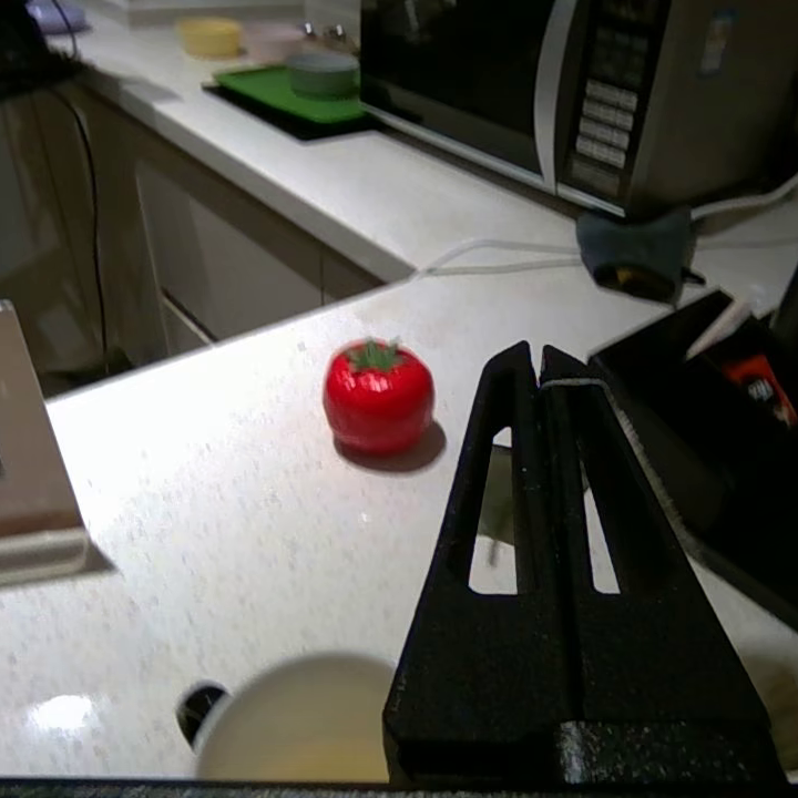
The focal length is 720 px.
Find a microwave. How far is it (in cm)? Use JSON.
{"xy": [613, 98], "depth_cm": 75.5}
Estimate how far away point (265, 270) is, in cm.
104.8
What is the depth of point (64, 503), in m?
0.41
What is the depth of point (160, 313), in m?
1.49
